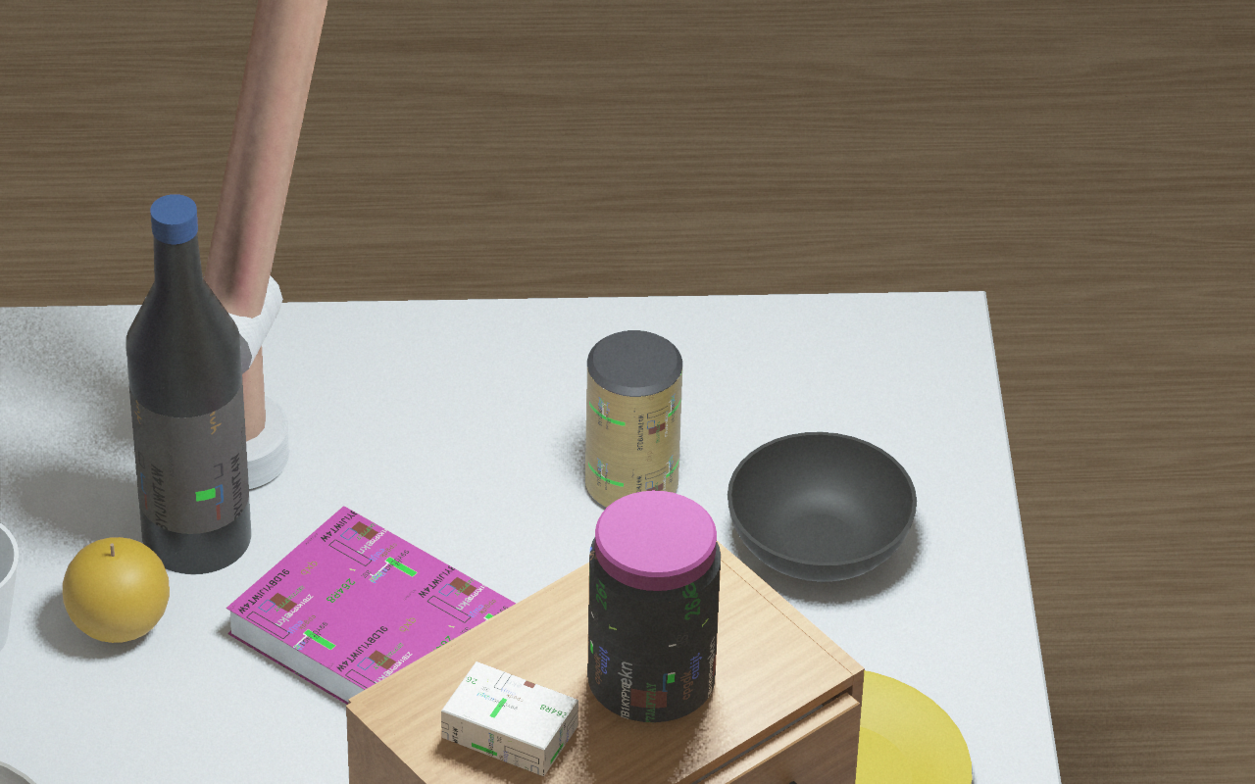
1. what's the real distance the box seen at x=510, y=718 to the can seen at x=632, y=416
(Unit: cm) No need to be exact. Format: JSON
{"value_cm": 51}
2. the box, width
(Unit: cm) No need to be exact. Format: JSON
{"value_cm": 5}
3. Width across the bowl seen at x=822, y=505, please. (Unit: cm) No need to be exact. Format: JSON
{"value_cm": 13}
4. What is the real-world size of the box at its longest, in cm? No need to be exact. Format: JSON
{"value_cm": 7}
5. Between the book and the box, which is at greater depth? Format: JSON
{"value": "book"}
